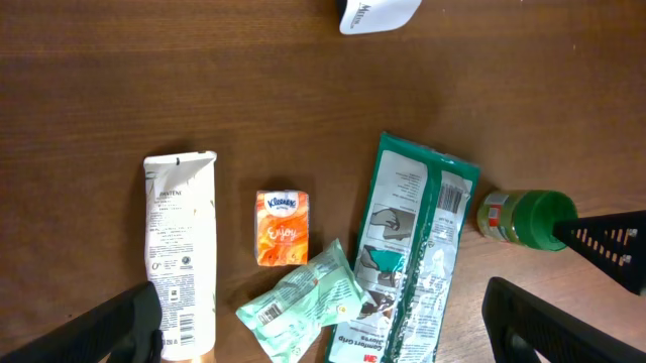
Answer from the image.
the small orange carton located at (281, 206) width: 5.3 cm
